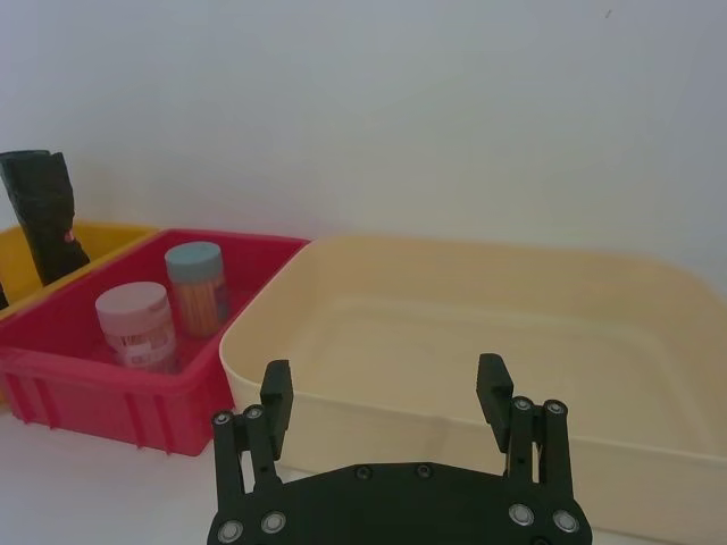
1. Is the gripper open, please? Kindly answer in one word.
Yes
2. How far is the cream tub at (636, 454) from me, looking through this camera?
The z-distance from the camera to the cream tub at (636, 454) is 8.3 in.
3. Work out whether pixel (250, 235) or pixel (682, 404) is the more distant one.
Comparing how far pixel (250, 235) and pixel (682, 404) are from the camera, the farther is pixel (250, 235).
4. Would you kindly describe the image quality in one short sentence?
The image is slightly hazy and soft, though the main objects are still clear.
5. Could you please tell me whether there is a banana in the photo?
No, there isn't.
6. Distance of the cream tub at (636, 454) relative to pixel (250, 235)?
The cream tub at (636, 454) lies at a distance from pixel (250, 235) of about 15.6 in.
